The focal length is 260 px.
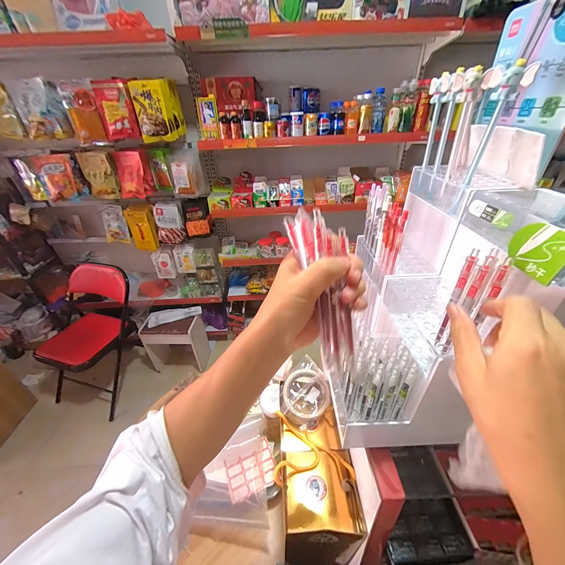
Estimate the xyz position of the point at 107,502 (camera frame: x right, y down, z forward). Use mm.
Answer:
(-152, 190, 222)

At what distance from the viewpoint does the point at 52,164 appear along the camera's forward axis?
4.043 ft

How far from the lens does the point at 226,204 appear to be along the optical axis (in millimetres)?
1394

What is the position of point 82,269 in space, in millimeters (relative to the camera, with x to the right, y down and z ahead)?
(-1127, -76, 1446)

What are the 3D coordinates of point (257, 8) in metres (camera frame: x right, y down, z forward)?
(-0.101, -1.100, 1.029)

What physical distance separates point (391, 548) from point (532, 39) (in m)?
0.71

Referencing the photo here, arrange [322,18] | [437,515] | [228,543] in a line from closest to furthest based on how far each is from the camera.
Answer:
[437,515]
[228,543]
[322,18]

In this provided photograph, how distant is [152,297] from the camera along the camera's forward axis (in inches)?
67.93

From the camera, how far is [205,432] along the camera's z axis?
262 millimetres

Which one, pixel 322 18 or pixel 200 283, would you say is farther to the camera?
pixel 200 283

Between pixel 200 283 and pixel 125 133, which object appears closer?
pixel 125 133

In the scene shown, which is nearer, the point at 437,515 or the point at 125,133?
the point at 437,515

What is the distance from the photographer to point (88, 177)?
4.311 ft

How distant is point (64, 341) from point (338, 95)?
2.12m

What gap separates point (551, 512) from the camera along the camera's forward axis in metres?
0.15

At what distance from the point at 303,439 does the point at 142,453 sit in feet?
1.10

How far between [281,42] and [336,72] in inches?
20.66

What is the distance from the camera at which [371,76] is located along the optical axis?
154.4cm

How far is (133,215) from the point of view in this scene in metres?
1.44

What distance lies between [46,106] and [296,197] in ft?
4.14

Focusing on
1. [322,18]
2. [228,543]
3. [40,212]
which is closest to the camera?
[228,543]

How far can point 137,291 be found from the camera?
1715mm

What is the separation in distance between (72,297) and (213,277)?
865 millimetres
